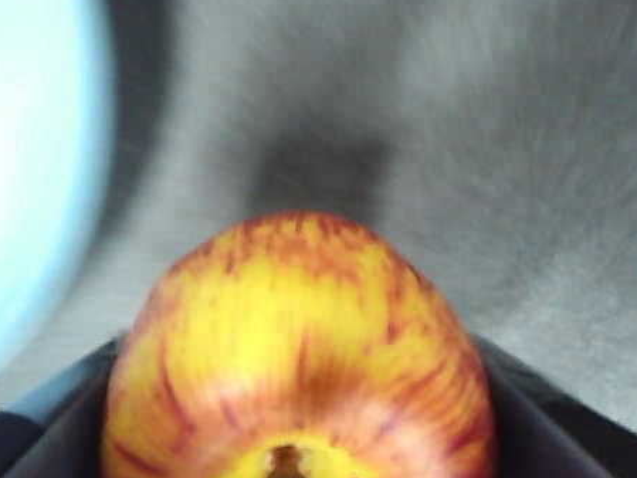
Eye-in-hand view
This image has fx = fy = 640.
> how far away is the apple located at 297,359 from the camera in this shot
Answer in m. Number only.
0.09
> Estimate depth: the spot at pixel 102,213. Answer in m. Number only.
0.16
> I want the one farther from the camera, the spot at pixel 407,166 or the spot at pixel 477,387.
spot at pixel 407,166
